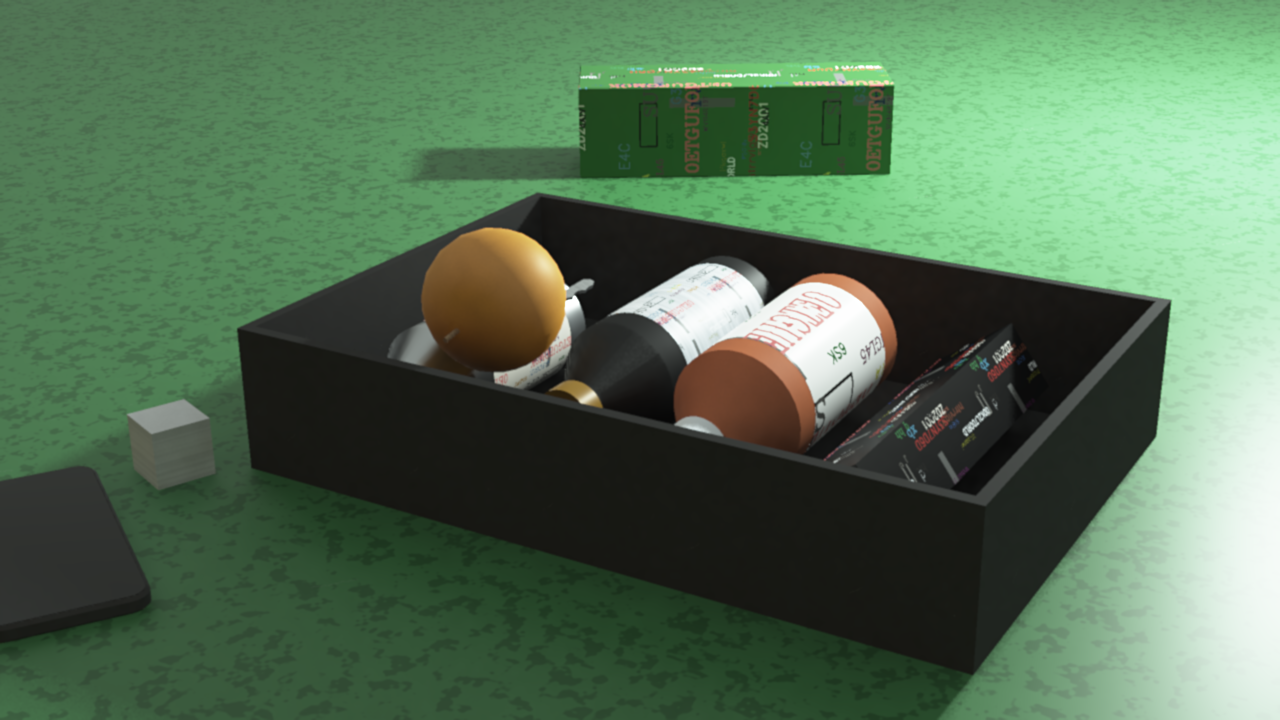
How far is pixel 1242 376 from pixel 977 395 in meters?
0.225

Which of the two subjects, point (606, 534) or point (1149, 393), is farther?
point (1149, 393)

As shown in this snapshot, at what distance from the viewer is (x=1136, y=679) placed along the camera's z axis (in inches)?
27.11

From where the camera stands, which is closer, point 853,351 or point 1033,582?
point 1033,582

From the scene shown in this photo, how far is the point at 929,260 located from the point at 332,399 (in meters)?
0.324

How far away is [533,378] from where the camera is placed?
0.925m

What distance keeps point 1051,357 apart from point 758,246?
6.86 inches

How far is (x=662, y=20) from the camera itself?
1909 millimetres

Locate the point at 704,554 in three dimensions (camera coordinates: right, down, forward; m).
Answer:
(0.027, 0.083, 0.743)

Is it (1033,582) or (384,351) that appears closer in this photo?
(1033,582)

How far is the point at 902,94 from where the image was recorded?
5.201 feet

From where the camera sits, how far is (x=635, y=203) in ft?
4.210

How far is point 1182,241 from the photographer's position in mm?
1190

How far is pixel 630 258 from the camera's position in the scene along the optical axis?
102.5 cm

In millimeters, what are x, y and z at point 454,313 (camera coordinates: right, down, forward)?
(-88, -22, 828)

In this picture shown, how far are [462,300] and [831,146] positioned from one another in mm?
578

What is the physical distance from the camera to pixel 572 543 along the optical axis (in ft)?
2.557
